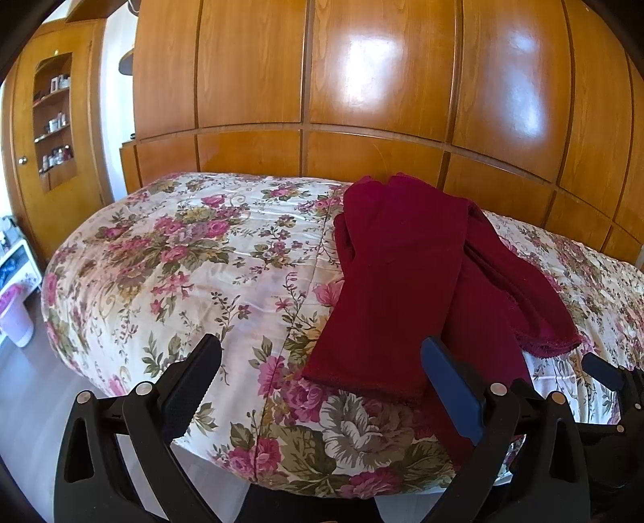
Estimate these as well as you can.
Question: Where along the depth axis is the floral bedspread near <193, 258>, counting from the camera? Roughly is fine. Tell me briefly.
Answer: Roughly 0.30m.

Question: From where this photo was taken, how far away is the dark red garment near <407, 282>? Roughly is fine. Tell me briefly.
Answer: The depth is 0.22m.

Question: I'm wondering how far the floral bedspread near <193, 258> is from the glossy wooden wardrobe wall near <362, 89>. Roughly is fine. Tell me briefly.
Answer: Roughly 0.56m in a straight line.

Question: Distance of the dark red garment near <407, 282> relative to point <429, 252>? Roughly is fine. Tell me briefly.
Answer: That's roughly 0.06m.

